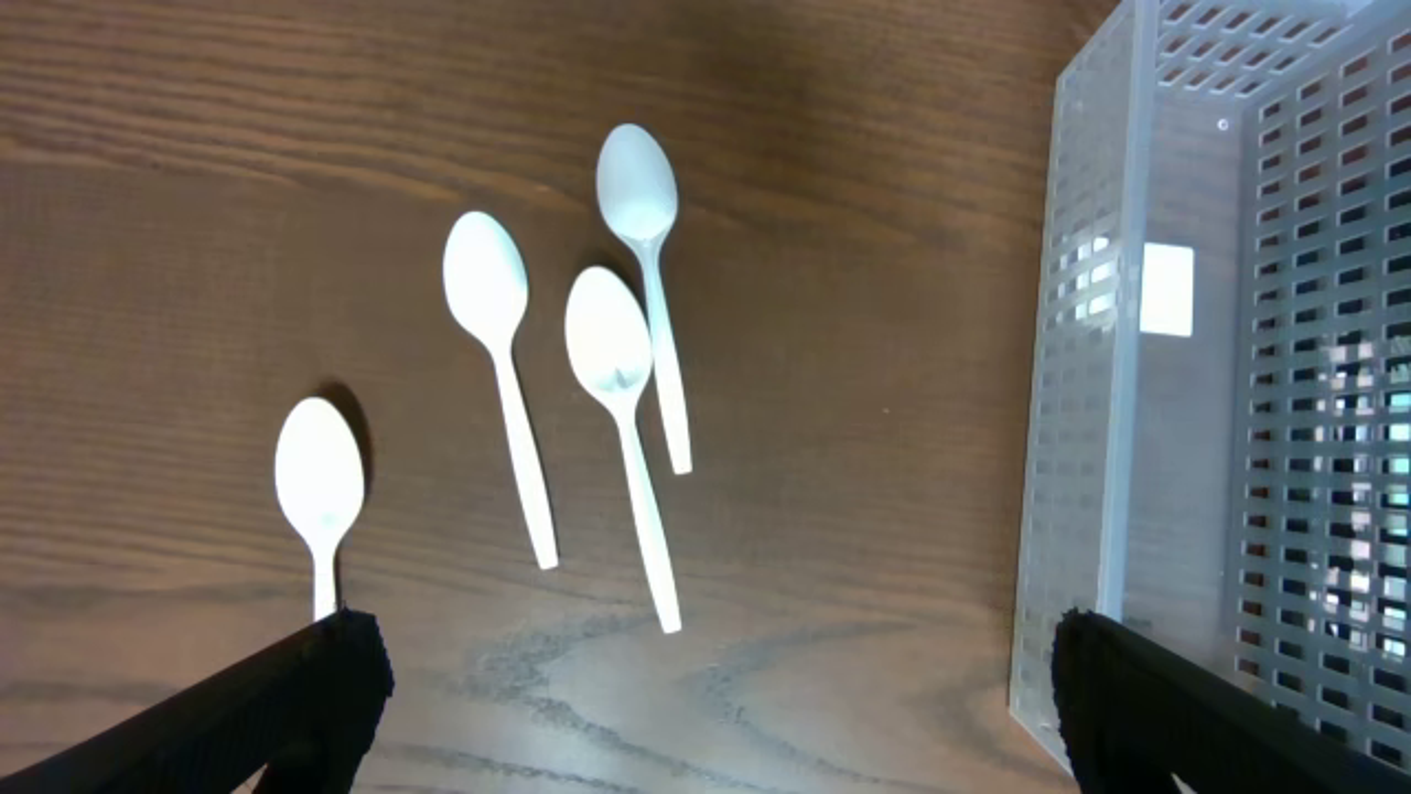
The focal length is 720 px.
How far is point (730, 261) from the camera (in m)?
0.343
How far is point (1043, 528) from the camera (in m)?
0.318
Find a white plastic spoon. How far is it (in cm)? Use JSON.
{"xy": [316, 453], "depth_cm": 31.7}
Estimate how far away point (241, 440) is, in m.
0.321
